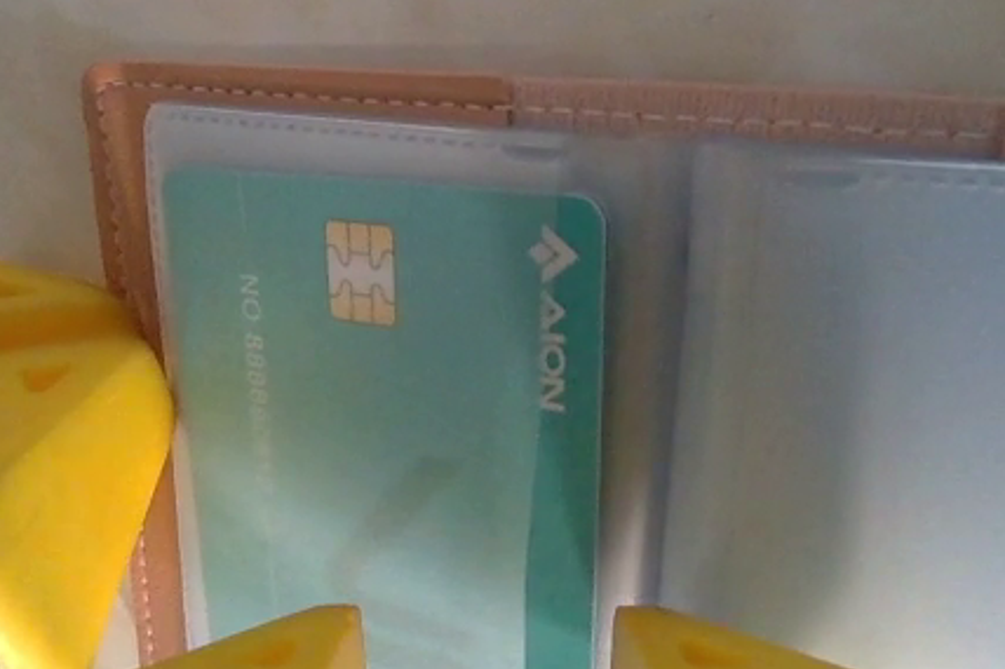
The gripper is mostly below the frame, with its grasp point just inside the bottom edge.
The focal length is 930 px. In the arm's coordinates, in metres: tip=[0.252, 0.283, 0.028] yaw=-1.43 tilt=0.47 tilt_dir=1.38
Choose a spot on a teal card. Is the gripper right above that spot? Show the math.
Teal card: pixel (414, 458)
Where the gripper would land: (528, 599)
Gap right in the picture: about -0.014 m
Gap up in the picture: about 0.015 m
Picture right, in the arm's axes = (cos(yaw), sin(yaw)) = (cos(-1.43), sin(-1.43)) = (0.140, -0.990)
Picture up, in the arm's axes = (-sin(yaw), cos(yaw)) = (0.990, 0.140)
Move = gap right * picture right + gap up * picture up = -0.014 * (0.140, -0.990) + 0.015 * (0.990, 0.140) = (0.013, 0.016) m
Goal = tip + move = (0.252, 0.283) + (0.013, 0.016) = (0.265, 0.299) m
Length of the move = sqrt(0.013^2 + 0.016^2) = 0.021 m
Lined up (within 0.02 m)? 0.021 >= 0.02, so no
